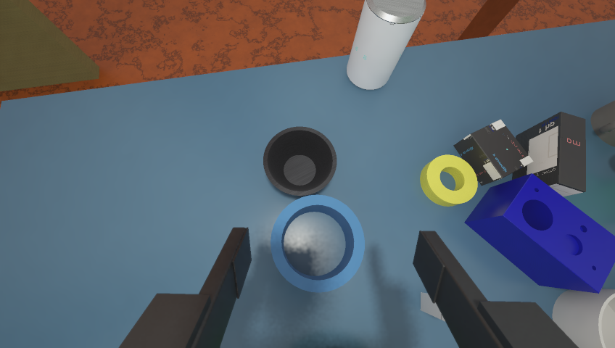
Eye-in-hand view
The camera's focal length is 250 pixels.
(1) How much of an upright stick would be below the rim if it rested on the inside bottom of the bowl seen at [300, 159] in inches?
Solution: 1.5
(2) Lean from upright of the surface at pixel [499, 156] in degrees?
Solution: 90
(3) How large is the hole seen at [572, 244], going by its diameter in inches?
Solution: 0.8
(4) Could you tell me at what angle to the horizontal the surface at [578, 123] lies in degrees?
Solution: 0
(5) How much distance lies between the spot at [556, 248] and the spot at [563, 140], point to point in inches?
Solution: 5.0
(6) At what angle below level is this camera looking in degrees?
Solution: 72
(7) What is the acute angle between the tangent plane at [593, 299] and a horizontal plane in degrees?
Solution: 86
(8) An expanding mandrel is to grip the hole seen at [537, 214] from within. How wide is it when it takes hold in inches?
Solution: 1.3
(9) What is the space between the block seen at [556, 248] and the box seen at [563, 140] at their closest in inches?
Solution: 0.3
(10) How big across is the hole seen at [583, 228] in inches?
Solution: 0.3
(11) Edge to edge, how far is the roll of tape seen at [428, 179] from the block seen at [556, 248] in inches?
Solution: 0.7
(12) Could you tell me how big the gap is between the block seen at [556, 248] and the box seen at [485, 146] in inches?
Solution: 0.3
